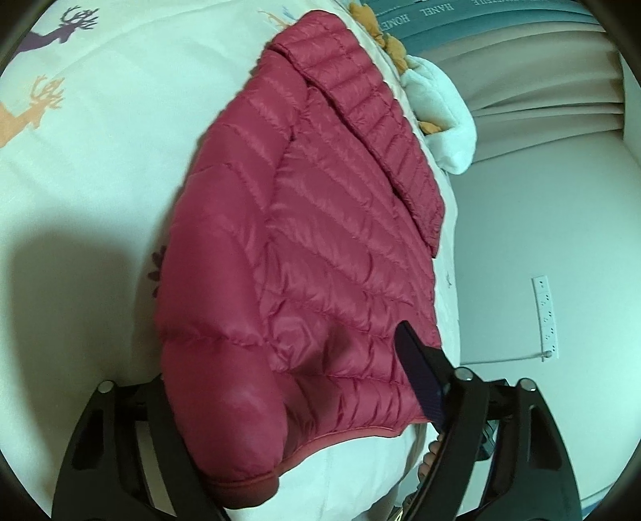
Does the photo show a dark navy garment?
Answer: No
Report the depth value at the red jacket near (304, 249).
Answer: Roughly 0.136 m
The point at (295, 235) to the point at (508, 164), how far?
Answer: Roughly 1.802 m
Can you tell me which is farther away, the point at (119, 344) or the point at (395, 149)?
Answer: The point at (395, 149)
